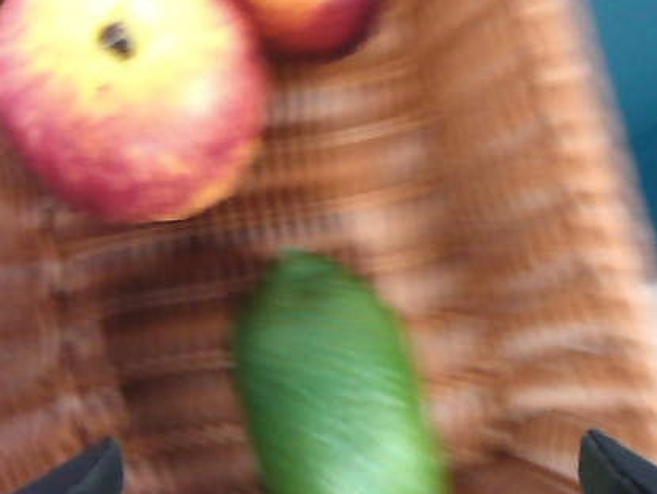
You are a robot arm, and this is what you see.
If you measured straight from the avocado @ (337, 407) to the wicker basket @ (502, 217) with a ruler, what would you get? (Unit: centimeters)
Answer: 8.7 centimeters
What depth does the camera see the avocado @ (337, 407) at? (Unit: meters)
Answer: 0.181 meters
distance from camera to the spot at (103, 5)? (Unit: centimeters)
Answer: 18.1 centimeters
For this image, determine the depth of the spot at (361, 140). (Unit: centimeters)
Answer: 25.4 centimeters
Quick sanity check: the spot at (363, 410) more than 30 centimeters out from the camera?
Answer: no
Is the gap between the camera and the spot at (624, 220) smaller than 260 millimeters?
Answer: yes
